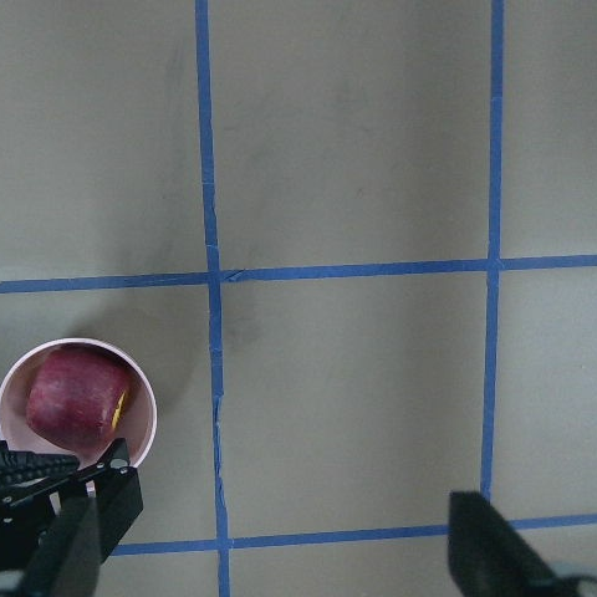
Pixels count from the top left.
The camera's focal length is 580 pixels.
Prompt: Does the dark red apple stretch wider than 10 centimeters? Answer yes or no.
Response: no

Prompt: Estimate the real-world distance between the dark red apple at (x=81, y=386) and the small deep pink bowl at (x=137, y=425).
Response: About 5.7 centimeters.

